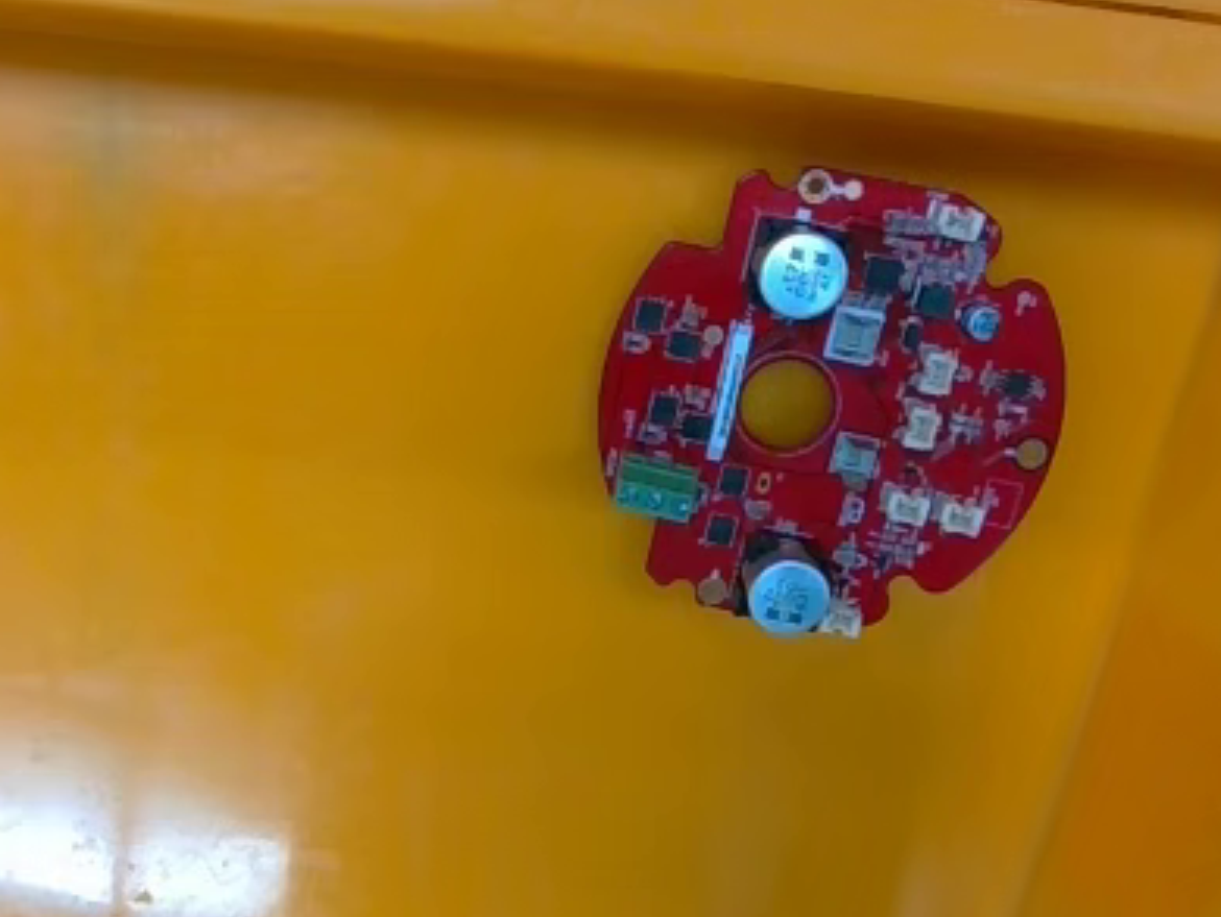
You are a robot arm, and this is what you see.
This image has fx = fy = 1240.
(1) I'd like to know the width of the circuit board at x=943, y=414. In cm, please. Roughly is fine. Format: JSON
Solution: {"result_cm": 9}
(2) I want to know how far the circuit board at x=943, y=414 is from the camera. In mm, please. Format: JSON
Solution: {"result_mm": 243}
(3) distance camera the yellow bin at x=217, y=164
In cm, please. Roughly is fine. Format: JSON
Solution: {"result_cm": 23}
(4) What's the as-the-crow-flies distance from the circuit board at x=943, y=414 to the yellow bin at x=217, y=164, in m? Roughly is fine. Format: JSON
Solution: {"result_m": 0.15}
